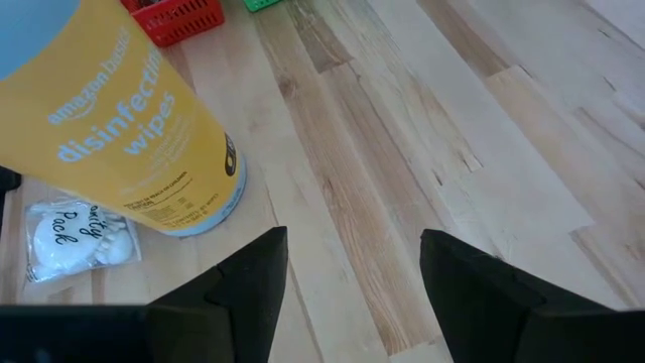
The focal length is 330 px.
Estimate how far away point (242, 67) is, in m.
0.366
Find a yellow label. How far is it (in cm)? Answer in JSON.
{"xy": [111, 131], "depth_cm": 16.7}
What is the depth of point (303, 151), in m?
0.306
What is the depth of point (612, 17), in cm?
30.2
